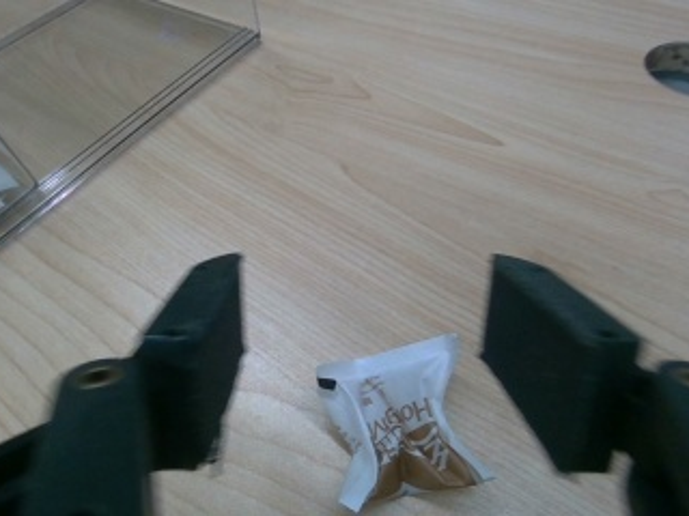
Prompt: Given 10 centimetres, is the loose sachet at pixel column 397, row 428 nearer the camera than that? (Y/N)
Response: N

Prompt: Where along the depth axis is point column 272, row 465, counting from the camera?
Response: That's 14.3 centimetres.

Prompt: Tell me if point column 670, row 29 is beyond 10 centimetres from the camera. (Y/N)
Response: Y

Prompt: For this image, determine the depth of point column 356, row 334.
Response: Point column 356, row 334 sits about 16.8 centimetres away.

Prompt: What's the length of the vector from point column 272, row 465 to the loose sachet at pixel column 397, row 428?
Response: Looks like 4.1 centimetres.

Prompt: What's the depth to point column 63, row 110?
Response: Point column 63, row 110 sits about 25.0 centimetres away.

